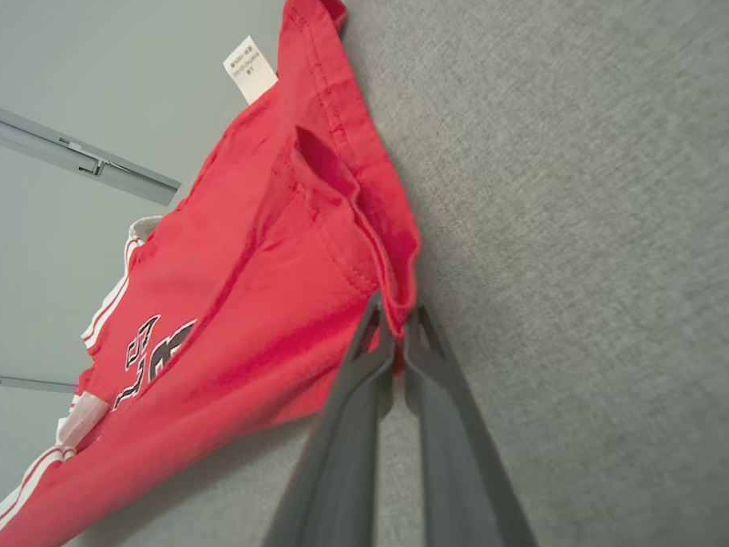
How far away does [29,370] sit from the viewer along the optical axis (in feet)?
3.803

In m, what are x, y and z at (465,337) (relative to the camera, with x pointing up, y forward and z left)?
(-0.018, 0.109, -0.029)

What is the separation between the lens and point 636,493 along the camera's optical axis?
0.079 meters

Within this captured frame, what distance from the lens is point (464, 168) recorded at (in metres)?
0.120

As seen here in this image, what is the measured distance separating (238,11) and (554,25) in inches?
24.99

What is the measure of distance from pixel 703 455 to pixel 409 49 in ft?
0.511

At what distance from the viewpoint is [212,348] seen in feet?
0.567

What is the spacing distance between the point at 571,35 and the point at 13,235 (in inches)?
40.85

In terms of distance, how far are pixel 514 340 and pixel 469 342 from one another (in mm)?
13

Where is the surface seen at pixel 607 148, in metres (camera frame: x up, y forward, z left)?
(0.030, 0.091, -0.058)

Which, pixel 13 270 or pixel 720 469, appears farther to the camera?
pixel 13 270

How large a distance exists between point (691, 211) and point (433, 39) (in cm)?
10.9

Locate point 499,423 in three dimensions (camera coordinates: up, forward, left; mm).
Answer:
(-39, 100, -35)

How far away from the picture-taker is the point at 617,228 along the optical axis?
8.6 cm

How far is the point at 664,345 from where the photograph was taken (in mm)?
77

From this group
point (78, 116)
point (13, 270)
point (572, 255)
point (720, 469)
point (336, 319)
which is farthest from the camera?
point (13, 270)

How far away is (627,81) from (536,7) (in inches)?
1.71

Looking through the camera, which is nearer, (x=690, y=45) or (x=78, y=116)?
(x=690, y=45)

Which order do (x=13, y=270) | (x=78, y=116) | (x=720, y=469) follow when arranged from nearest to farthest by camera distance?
(x=720, y=469)
(x=78, y=116)
(x=13, y=270)

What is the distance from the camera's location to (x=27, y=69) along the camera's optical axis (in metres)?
0.598

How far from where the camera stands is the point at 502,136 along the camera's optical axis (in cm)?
11.2

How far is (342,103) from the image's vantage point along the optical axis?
0.158 m

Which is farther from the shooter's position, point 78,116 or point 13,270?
point 13,270
